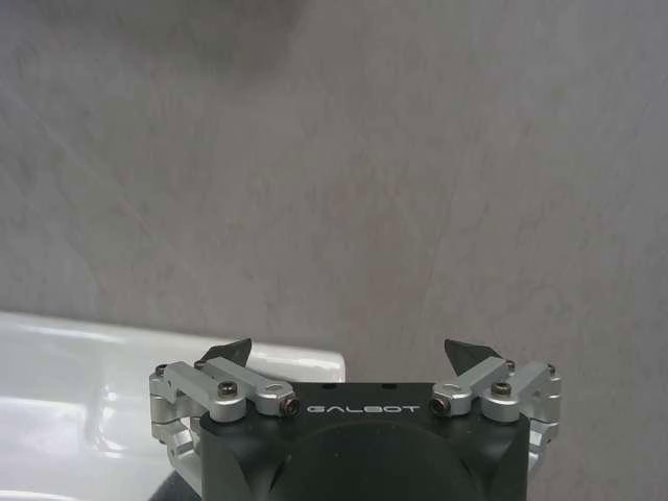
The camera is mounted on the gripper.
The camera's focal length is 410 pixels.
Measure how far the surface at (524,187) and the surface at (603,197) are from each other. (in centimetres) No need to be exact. 10
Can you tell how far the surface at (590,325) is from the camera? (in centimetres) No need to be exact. 47
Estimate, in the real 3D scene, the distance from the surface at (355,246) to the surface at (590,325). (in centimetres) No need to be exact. 30
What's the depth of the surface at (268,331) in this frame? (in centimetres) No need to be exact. 40
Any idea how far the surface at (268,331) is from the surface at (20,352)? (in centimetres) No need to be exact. 21
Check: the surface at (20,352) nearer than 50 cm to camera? Yep
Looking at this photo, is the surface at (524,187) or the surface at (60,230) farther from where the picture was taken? surface at (524,187)
